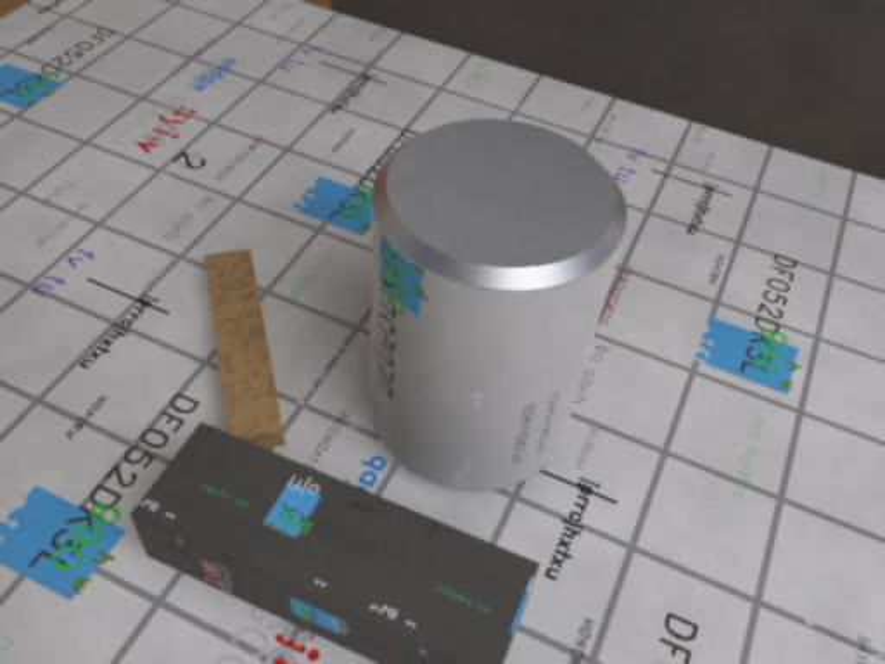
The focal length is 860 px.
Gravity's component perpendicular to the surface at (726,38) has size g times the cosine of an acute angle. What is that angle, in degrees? 90
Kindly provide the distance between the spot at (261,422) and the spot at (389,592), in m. 0.09
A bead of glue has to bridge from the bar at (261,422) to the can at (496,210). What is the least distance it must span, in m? 0.03
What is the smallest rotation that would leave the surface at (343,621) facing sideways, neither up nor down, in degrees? 0
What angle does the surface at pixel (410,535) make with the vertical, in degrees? 90
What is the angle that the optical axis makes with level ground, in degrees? 49
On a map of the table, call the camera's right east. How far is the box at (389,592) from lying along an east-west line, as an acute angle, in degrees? 23
